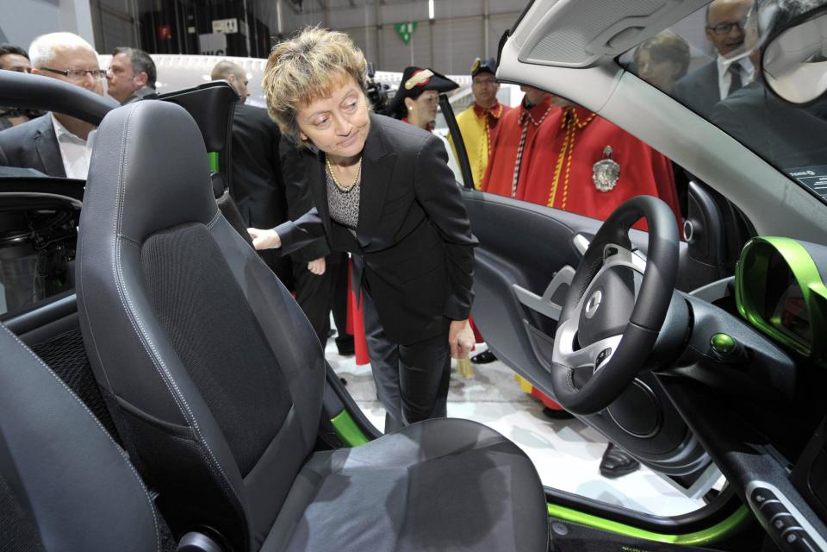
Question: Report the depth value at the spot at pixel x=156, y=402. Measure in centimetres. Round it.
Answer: I'd estimate 100 cm.

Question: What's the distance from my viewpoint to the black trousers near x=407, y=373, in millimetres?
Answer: I'd say 1810 mm.

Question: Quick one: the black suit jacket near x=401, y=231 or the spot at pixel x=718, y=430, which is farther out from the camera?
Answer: Probably the black suit jacket near x=401, y=231.

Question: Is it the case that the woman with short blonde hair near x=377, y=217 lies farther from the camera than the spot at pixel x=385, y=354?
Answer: no

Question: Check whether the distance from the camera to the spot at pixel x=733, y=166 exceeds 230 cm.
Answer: no

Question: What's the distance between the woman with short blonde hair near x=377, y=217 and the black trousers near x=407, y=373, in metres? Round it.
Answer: My estimate is 0.47 m.

